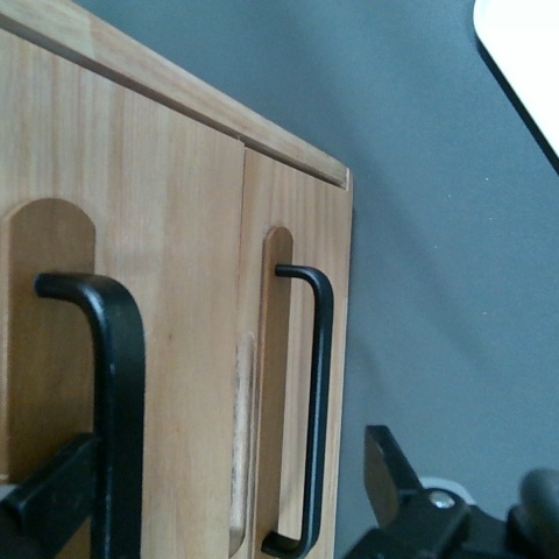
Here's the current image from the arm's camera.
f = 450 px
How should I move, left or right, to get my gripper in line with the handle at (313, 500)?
Should be right.
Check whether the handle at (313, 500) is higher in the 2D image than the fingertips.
No.
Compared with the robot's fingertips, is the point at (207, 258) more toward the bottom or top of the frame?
The point at (207, 258) is closer to the top edge than the robot's fingertips.
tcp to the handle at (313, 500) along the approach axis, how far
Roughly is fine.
About 8 centimeters.
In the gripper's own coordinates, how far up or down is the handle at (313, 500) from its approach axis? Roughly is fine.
It's 8 centimeters down.
